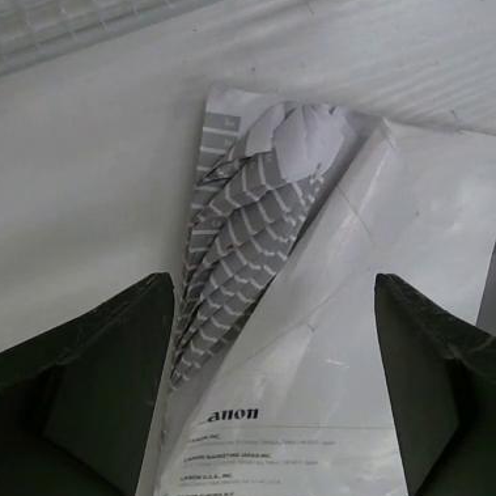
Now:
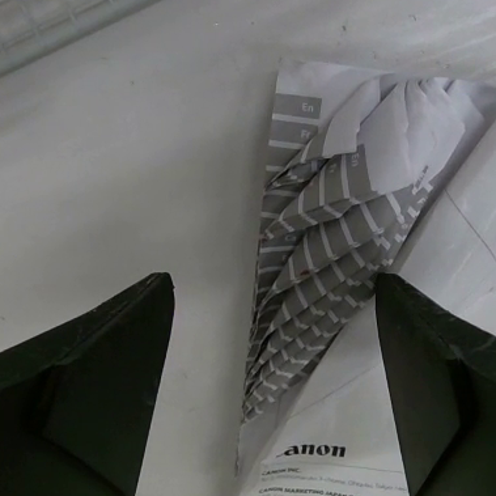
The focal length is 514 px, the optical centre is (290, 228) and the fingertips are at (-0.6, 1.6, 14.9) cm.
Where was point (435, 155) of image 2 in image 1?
[325, 155]
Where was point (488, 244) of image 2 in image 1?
[367, 226]
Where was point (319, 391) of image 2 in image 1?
[240, 357]
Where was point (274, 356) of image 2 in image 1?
[203, 324]
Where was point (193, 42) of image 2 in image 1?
[137, 71]
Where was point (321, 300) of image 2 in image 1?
[243, 269]
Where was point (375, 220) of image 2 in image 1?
[284, 201]
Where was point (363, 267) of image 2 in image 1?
[275, 240]
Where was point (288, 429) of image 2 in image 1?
[212, 396]
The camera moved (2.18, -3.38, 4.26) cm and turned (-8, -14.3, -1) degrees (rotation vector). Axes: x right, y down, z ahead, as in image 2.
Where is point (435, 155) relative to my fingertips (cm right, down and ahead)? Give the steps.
Match in image 1: (325, 155)
Lens distortion: small
Corrected for the turn = (325, 155) rotated by (8, 14.3, 1) degrees = (465, 75)
Disparity in y = 75 - 155 = -80 px
Pixels from centre = 75 - 228 = -153 px
Depth = (focal length * move down - pixels from centre * move ahead) / disparity = (514 * (-3.38) - (-153) * 4.26) / (-80) = (-1737.32 - (-651.78)) / (-80) = -1085.54 / (-80) = 13.6 cm
Right of the camera = (x - centre x) * depth / focal length = (435 - 290) * 13.6 / 514 = 3.8 cm
Down from the camera = (y - centre y) * depth / focal length = (155 - 228) * 13.6 / 514 = -1.9 cm
Offset = (right, down, depth) - fingertips = (3.8, -1.9, 13.6) - (-0.6, 1.6, 14.9) = (4.4, -3.5, -1.3) cm
Between the fingers? no
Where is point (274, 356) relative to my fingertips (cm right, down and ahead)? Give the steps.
Match in image 1: (203, 324)
Lens distortion: small
Corrected for the turn = (203, 324) rotated by (8, 14.3, 1) degrees = (332, 250)
Disparity in y = 250 - 356 = -106 px
Pixels from centre = 250 - 228 = 22 px
Depth = (focal length * move down - pixels from centre * move ahead) / disparity = (514 * (-3.38) - 22 * 4.26) / (-106) = (-1737.32 - 93.72) / (-106) = -1831.04 / (-106) = 17.3 cm
Right of the camera = (x - centre x) * depth / focal length = (274 - 290) * 17.3 / 514 = -0.5 cm
Down from the camera = (y - centre y) * depth / focal length = (356 - 228) * 17.3 / 514 = 4.3 cm
Offset = (right, down, depth) - fingertips = (-0.5, 4.3, 17.3) - (-0.6, 1.6, 14.9) = (0.1, 2.7, 2.4) cm
Between the fingers? no
